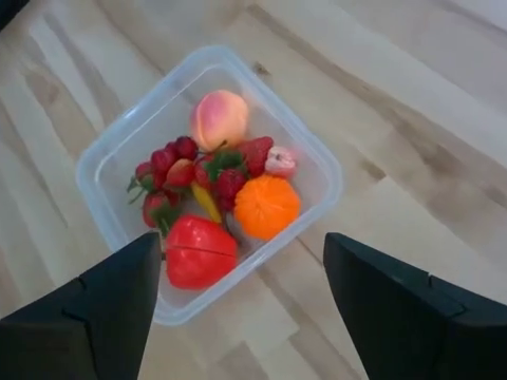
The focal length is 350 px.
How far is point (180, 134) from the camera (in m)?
0.33
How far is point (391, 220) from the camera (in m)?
0.26
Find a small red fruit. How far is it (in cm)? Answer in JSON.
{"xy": [182, 170], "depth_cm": 29.5}
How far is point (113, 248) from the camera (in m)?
0.26
